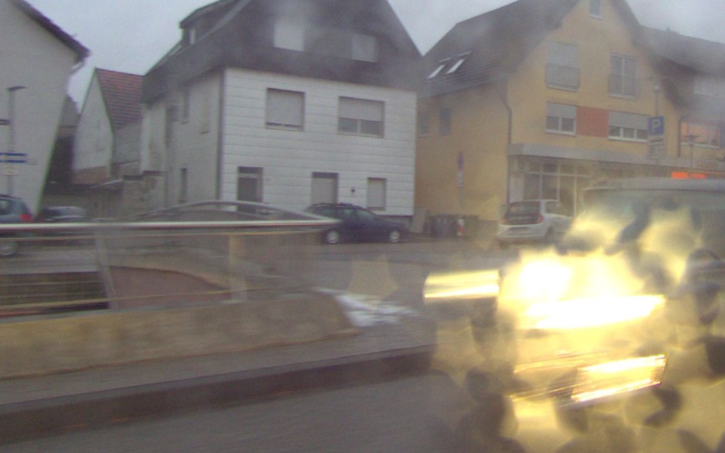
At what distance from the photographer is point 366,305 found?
7567 millimetres

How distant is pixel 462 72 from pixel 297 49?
1001 cm

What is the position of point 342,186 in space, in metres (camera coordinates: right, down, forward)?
(-0.79, -1.63, 29.74)

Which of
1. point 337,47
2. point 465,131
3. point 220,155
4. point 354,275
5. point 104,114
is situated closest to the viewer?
point 354,275

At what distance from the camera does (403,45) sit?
100ft

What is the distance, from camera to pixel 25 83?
75.9 feet

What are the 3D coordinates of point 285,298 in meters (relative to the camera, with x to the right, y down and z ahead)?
(-0.66, 0.60, 6.25)

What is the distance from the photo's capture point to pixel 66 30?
2325 centimetres

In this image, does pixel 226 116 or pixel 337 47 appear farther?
pixel 337 47

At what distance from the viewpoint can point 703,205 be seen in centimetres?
626

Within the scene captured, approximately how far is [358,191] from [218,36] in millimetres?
8271

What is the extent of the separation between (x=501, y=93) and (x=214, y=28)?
13.0 m

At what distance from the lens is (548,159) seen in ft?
108

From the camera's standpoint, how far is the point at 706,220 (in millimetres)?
6351

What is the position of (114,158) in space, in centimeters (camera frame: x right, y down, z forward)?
(-1498, -401, 4442)

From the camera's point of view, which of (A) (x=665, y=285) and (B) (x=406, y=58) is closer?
(A) (x=665, y=285)

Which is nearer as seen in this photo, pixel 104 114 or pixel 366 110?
pixel 366 110

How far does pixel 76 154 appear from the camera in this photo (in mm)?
51000

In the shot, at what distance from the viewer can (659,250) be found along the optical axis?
4.63m

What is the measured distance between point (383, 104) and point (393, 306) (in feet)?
77.5

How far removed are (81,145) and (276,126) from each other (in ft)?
87.9

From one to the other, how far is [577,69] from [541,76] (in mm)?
2433

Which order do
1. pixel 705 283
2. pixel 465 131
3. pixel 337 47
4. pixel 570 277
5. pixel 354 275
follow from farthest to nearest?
pixel 465 131
pixel 337 47
pixel 354 275
pixel 570 277
pixel 705 283
